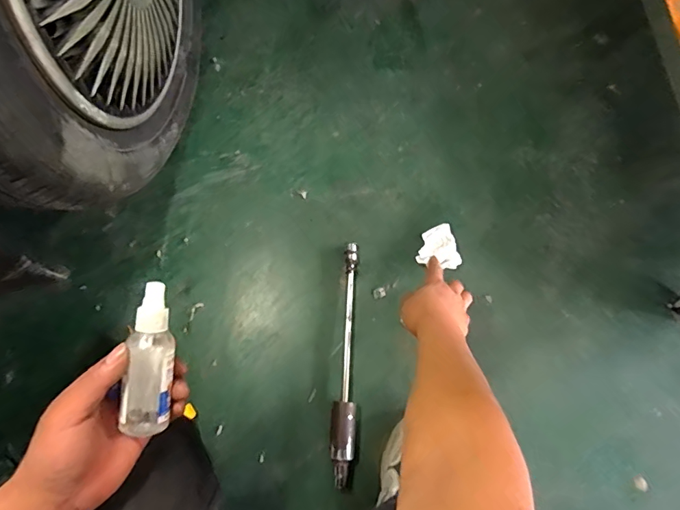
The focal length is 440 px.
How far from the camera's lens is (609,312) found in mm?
750

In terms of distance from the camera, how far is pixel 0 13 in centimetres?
37.6

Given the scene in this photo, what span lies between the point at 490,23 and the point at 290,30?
40.4cm

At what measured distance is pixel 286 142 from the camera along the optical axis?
2.730 ft

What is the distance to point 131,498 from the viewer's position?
0.41 meters

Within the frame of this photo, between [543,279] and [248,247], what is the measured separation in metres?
0.51

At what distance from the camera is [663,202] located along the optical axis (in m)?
0.78

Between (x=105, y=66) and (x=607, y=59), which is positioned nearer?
(x=105, y=66)

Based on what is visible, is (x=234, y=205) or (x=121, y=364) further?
(x=234, y=205)

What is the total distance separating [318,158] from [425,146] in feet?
0.66

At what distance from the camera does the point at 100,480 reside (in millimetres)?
371

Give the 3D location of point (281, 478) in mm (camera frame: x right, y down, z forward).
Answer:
(-89, 337, 674)

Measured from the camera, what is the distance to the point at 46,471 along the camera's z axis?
34.0 centimetres

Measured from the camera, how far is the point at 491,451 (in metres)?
0.31

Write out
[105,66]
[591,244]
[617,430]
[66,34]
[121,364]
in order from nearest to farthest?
1. [121,364]
2. [66,34]
3. [105,66]
4. [617,430]
5. [591,244]

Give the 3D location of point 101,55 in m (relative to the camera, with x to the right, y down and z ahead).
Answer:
(-0.284, -0.237, 0.513)

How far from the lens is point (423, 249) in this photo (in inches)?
29.01

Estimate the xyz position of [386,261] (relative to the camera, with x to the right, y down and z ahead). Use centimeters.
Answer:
(7.9, 1.0, 76.8)

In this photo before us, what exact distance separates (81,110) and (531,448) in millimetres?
757

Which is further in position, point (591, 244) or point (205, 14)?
point (205, 14)

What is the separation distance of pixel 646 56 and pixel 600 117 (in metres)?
0.15

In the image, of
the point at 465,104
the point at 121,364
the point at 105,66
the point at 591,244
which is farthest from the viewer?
the point at 465,104

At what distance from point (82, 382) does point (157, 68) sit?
1.627 ft
